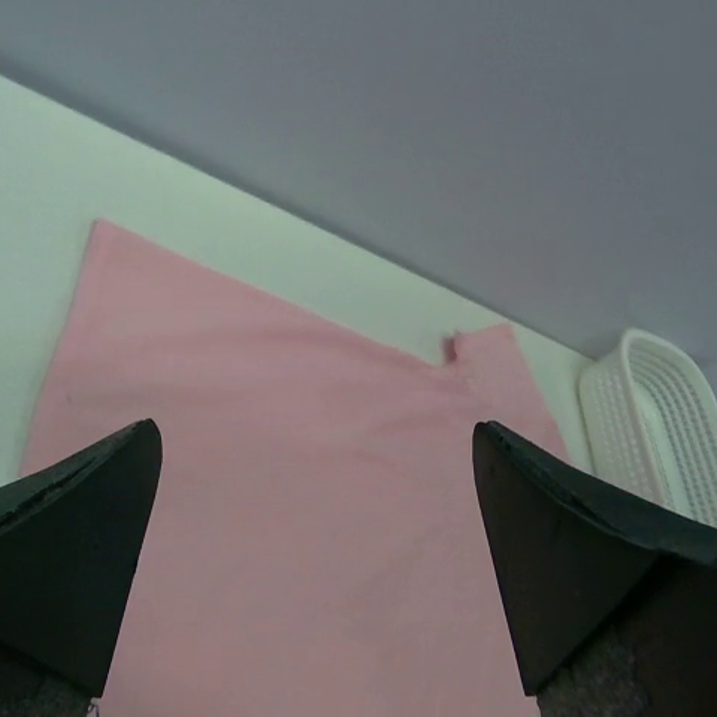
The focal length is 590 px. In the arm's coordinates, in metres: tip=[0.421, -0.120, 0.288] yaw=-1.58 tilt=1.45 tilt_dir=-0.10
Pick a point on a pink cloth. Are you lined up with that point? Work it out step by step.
Pink cloth: pixel (315, 578)
Going straight down, the gripper lands at: (53, 584)
Gap right in the image: about 0.183 m
Gap up in the image: about 0.026 m
Image right, in the arm's axes = (cos(yaw), sin(yaw)) = (cos(-1.58), sin(-1.58)) = (-0.009, -1.000)
Image up, in the arm's axes = (-sin(yaw), cos(yaw)) = (1.000, -0.009)
Move = gap right * image right + gap up * image up = 0.183 * (-0.009, -1.000) + 0.026 * (1.000, -0.009) = (0.024, -0.183) m
New position = tip + move = (0.421, -0.120) + (0.024, -0.183) = (0.445, -0.303) m
Length of the move = sqrt(0.024^2 + (-0.183)^2) = 0.185 m
Lined up (within 0.02 m)? 0.185 >= 0.02, so no
